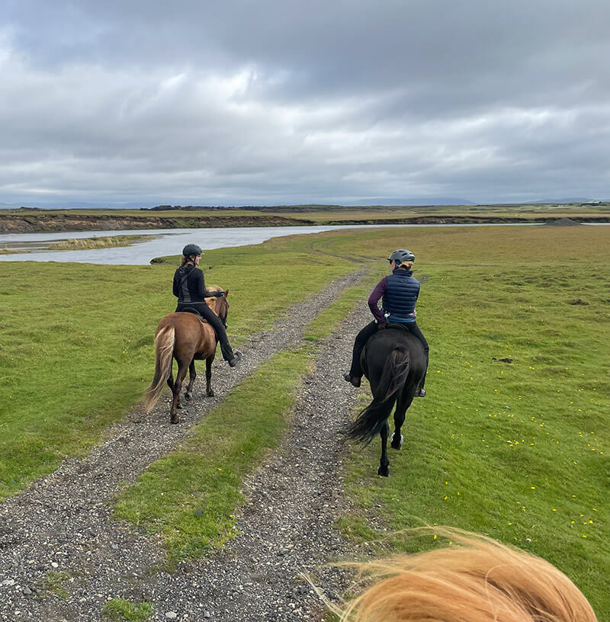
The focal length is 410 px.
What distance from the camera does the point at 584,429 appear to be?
11047mm

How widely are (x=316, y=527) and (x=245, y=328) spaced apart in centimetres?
1457

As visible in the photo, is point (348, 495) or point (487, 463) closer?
point (348, 495)

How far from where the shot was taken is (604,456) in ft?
31.0

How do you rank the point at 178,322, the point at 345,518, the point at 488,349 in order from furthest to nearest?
the point at 488,349 > the point at 178,322 > the point at 345,518

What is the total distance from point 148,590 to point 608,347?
20.7 meters

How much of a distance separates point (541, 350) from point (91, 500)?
719 inches

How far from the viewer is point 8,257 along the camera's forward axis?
6347 cm

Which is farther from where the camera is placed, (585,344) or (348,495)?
(585,344)

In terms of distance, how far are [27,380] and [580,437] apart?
635 inches

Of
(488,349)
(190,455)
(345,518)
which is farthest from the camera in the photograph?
(488,349)

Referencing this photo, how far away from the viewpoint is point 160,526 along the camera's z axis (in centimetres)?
634

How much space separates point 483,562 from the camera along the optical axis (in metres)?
1.58

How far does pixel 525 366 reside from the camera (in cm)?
1617

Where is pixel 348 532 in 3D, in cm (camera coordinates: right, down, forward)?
(69, 350, 642)

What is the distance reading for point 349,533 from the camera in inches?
252

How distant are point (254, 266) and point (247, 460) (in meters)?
43.3

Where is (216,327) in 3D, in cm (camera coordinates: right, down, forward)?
(-252, 47, 1162)

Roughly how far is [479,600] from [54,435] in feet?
33.4

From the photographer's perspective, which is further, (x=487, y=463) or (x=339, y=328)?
(x=339, y=328)

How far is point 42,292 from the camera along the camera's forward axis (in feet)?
102

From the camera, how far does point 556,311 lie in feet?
82.8

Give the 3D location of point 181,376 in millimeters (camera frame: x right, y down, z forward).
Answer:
(-3144, 1665, 10367)
